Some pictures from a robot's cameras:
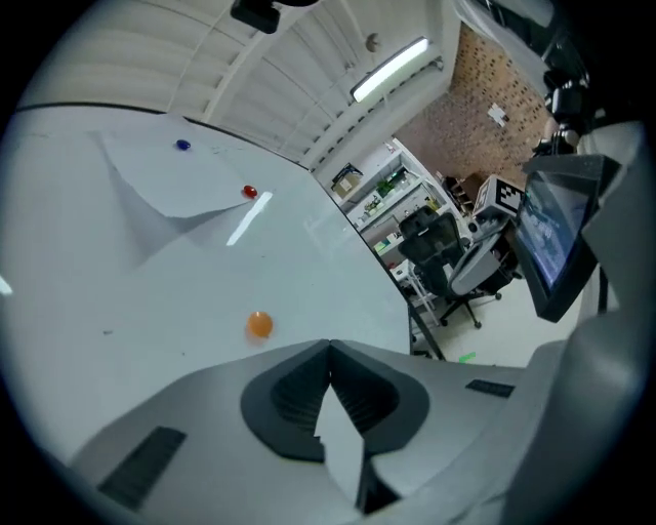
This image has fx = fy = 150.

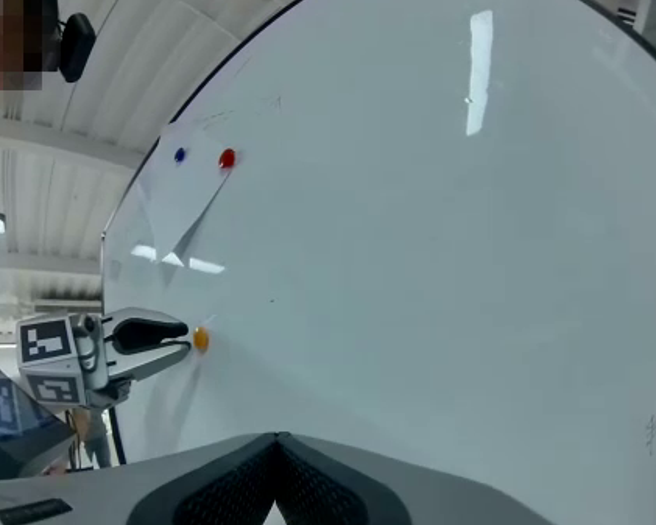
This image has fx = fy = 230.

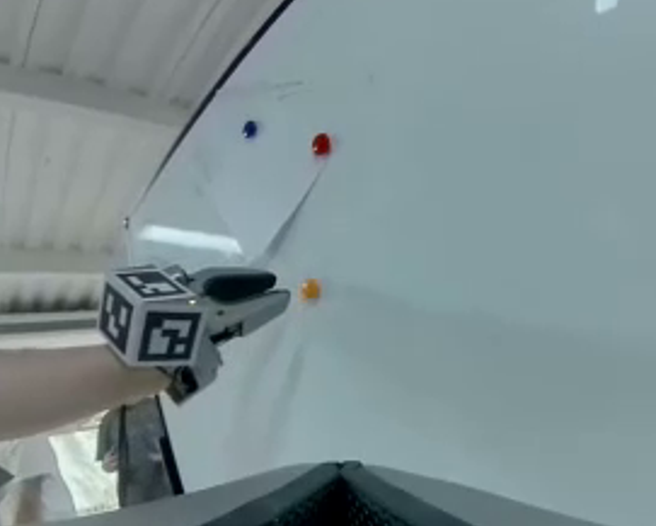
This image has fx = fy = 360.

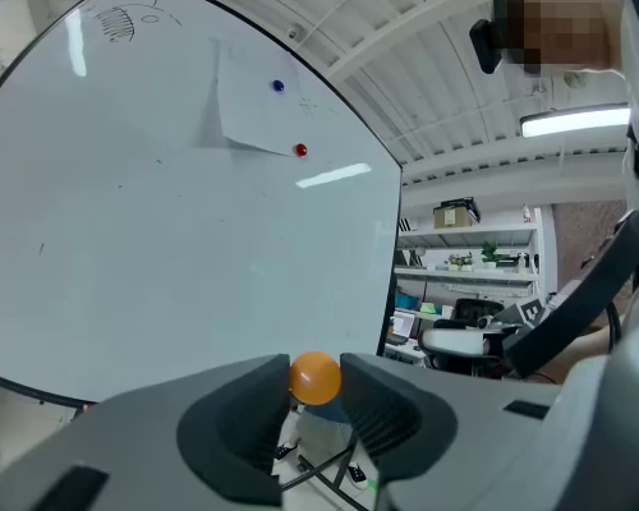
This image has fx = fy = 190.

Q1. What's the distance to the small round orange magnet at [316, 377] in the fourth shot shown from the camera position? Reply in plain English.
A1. The range from the camera to the small round orange magnet at [316, 377] in the fourth shot shown is 10.8 centimeters.

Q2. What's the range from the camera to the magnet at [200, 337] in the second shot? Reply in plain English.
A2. The camera sees the magnet at [200, 337] in the second shot at a depth of 27.6 centimeters.

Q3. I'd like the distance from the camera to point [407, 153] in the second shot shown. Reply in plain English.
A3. Relative to the camera, point [407, 153] in the second shot shown sits at a depth of 21.1 centimeters.

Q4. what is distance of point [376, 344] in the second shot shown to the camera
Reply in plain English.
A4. Relative to the camera, point [376, 344] in the second shot shown sits at a depth of 18.5 centimeters.

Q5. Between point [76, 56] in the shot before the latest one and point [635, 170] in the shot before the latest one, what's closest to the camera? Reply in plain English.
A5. In the depth comparison of point [76, 56] in the shot before the latest one and point [635, 170] in the shot before the latest one, the closer one is point [635, 170] in the shot before the latest one.

